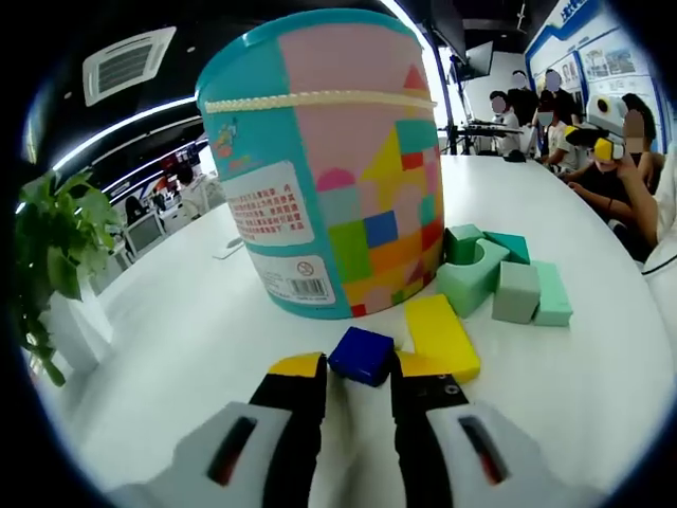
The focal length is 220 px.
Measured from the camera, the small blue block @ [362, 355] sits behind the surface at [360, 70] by 34 mm.
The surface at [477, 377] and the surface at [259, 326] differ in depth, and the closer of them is the surface at [477, 377].
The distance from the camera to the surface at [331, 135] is 97 mm.
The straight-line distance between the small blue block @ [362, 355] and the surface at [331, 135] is 117 mm.
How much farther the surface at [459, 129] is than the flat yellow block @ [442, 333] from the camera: 685 mm.
